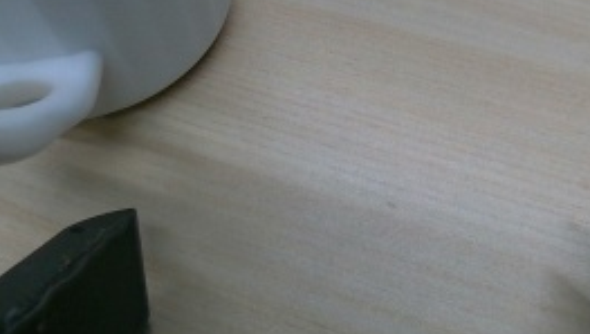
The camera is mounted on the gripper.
The surface at <146, 182> is at a depth of 4.6 inches.
The surface at <169, 140> sits 4.9 inches from the camera.
For the surface at <207, 247> versus the surface at <81, 283>, closer to the camera is the surface at <81, 283>.
The surface at <135, 23> is at a depth of 4.2 inches.
Along the camera's viewing axis, the surface at <310, 297> is 4.0 inches out.
A straight line from the surface at <310, 297> to the surface at <207, 247> would be 1.0 inches long.
From the viewpoint of this photo, the surface at <566, 117> is 4.7 inches away.
